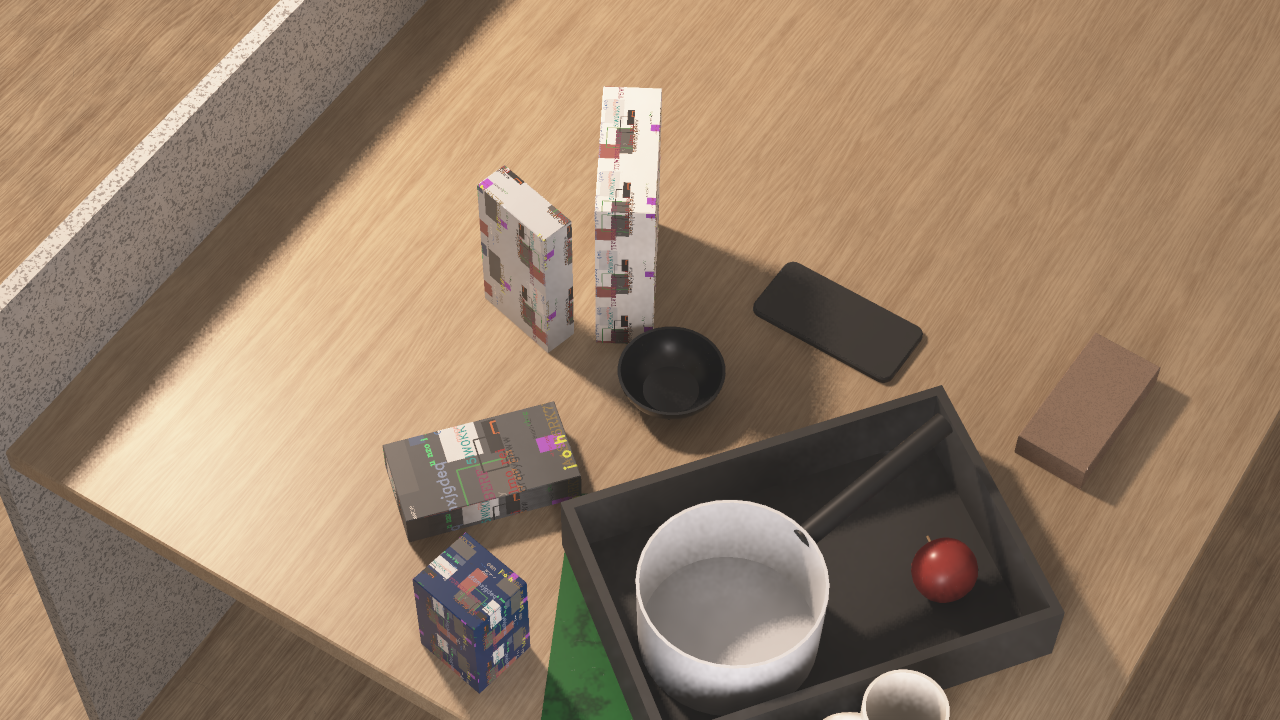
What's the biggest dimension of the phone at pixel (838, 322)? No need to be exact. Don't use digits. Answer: Sixteen centimetres.
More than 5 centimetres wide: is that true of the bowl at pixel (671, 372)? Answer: Yes.
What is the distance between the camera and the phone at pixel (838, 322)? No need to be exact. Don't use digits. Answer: Two hundred thirty-five centimetres.
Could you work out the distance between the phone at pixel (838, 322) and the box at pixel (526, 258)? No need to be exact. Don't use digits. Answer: Thirty-three centimetres.
